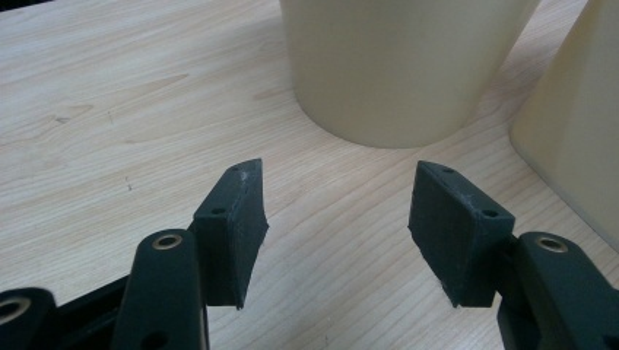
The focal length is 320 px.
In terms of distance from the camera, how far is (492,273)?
74 mm

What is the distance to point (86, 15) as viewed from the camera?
0.31 meters

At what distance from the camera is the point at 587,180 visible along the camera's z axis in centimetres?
16.4

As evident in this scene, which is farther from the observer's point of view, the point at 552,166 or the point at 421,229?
the point at 552,166

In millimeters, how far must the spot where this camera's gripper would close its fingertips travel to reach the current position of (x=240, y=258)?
47

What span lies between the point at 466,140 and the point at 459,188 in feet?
0.47

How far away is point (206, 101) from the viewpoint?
0.765 feet

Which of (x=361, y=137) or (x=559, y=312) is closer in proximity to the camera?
(x=559, y=312)

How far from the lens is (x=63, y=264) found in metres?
0.16

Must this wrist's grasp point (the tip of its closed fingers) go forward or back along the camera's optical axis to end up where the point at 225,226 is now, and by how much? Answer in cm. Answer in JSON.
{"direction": "back", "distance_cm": 4.3}

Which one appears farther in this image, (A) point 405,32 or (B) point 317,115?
(B) point 317,115

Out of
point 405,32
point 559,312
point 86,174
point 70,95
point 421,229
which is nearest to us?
point 559,312

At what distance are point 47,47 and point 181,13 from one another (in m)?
0.12

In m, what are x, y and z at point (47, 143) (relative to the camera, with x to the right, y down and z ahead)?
(-0.178, -0.022, 0.213)

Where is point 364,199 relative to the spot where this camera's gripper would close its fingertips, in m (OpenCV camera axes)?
(0.022, 0.006, 0.069)

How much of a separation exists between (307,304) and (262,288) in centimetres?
2.3

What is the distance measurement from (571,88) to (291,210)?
0.16 metres

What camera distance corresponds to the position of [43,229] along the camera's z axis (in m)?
0.18

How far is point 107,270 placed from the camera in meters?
0.16

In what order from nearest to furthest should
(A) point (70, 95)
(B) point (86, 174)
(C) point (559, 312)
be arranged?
(C) point (559, 312), (B) point (86, 174), (A) point (70, 95)

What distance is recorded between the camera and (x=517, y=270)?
66 mm

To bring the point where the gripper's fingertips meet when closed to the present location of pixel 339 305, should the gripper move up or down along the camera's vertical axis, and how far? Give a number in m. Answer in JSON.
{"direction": "down", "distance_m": 0.054}

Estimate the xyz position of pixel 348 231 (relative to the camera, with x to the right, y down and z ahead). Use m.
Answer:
(0.021, 0.030, 0.171)

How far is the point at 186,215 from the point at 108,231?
4.2 centimetres

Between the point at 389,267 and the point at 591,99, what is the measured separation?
12.7cm

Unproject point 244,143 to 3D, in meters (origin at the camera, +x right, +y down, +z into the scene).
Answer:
(-0.043, -0.021, 0.209)

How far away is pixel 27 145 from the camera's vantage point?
0.21m
